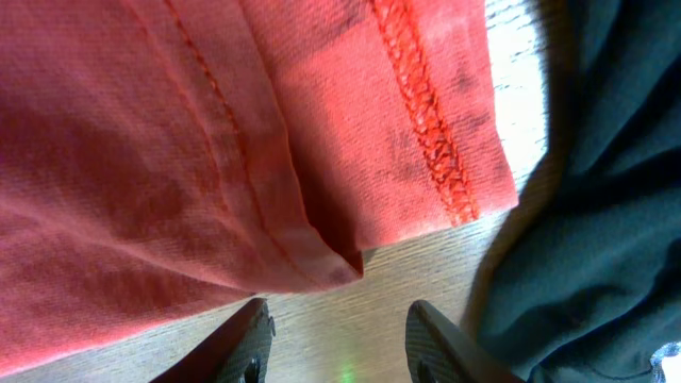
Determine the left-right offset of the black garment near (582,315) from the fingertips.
3.0 inches to the right

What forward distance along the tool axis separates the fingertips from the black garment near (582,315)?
0.3 inches

